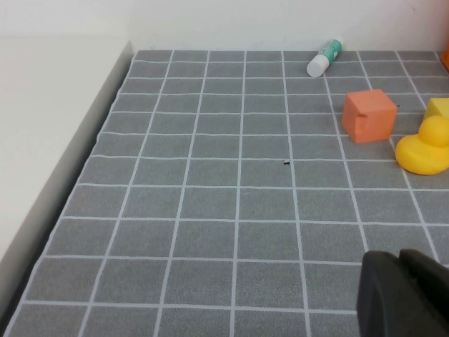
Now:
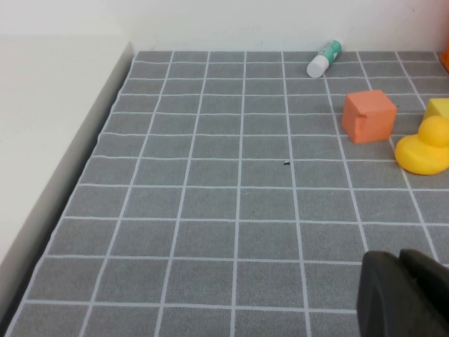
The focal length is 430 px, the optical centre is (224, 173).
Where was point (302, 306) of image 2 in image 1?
[302, 307]
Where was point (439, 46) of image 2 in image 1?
[439, 46]
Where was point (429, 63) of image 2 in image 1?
[429, 62]
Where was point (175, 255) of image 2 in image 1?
[174, 255]
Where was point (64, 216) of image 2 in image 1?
[63, 216]
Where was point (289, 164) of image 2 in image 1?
[289, 164]
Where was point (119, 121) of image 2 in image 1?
[118, 120]
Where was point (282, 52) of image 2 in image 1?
[282, 51]
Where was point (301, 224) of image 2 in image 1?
[301, 224]
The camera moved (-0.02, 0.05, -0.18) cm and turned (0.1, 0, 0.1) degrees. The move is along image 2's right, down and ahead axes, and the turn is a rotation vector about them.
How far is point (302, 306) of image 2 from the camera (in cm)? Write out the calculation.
Same point in image 1: (302, 307)
Lens distortion: small
Corrected for the turn = (302, 307) rotated by (-0.1, 0, -0.1) degrees = (302, 308)
Parallax in y = 308 - 306 = 2 px, too small to triangulate
Depth ≈ 31.0 cm
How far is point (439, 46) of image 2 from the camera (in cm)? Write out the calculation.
Same point in image 1: (439, 46)
Lens distortion: small
Corrected for the turn = (439, 46) rotated by (-0.1, 0, -0.1) degrees = (439, 46)
Parallax in x = 439 - 439 = 0 px, too small to triangulate
Depth ≈ 59.3 cm
